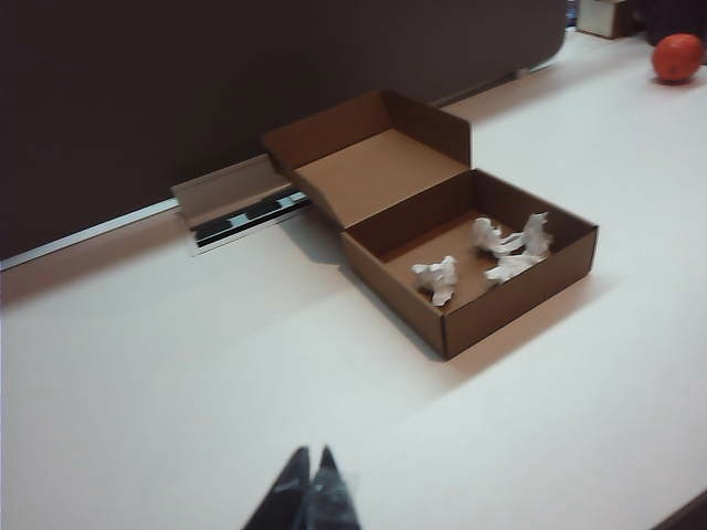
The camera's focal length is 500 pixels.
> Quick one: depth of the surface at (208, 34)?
Around 672 millimeters
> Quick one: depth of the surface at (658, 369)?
Around 444 millimeters
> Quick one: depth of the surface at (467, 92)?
Around 954 millimeters
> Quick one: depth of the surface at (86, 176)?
Around 707 millimeters
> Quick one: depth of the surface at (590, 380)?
Around 446 millimeters
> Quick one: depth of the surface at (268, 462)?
Around 433 millimeters
